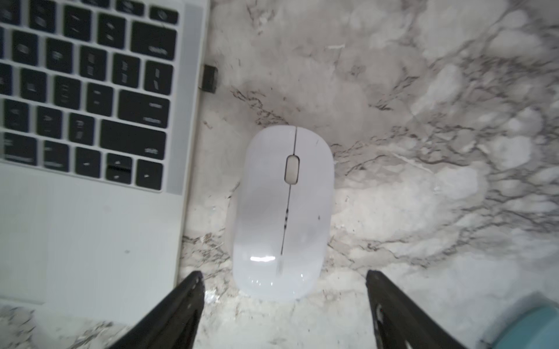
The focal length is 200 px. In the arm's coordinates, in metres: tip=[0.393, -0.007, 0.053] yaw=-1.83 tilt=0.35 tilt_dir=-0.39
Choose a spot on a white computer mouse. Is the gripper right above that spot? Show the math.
White computer mouse: pixel (286, 189)
Going straight down, the gripper lands at: (280, 262)
Error right in the picture ≈ 0.003 m
Error up in the picture ≈ 0.039 m
Picture right, in the arm's axes = (cos(yaw), sin(yaw)) = (cos(-1.83), sin(-1.83)) = (-0.256, -0.967)
Picture up, in the arm's axes = (-sin(yaw), cos(yaw)) = (0.967, -0.256)
Move = error right · picture right + error up · picture up = 0.003 · (-0.256, -0.967) + 0.039 · (0.967, -0.256) = (0.037, -0.013) m
New position = tip + move = (0.393, -0.007) + (0.037, -0.013) = (0.430, -0.020) m
Distance to move = √(0.037² + (-0.013)²) = 0.039 m
Lined up (within 0.02 m)? 0.039 ≥ 0.02, so no
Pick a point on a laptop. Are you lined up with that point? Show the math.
Laptop: pixel (102, 62)
Going straight down, the gripper lands at: (280, 262)
Error right in the picture ≈ -0.105 m
Error up in the picture ≈ 0.108 m
Picture right, in the arm's axes = (cos(yaw), sin(yaw)) = (cos(-1.83), sin(-1.83)) = (-0.256, -0.967)
Picture up, in the arm's axes = (-sin(yaw), cos(yaw)) = (0.967, -0.256)
Move = error right · picture right + error up · picture up = -0.105 · (-0.256, -0.967) + 0.108 · (0.967, -0.256) = (0.131, 0.074) m
New position = tip + move = (0.393, -0.007) + (0.131, 0.074) = (0.524, 0.067) m
Distance to move = √(0.131² + 0.074²) = 0.150 m
Lined up (within 0.02 m)? 0.150 ≥ 0.02, so no
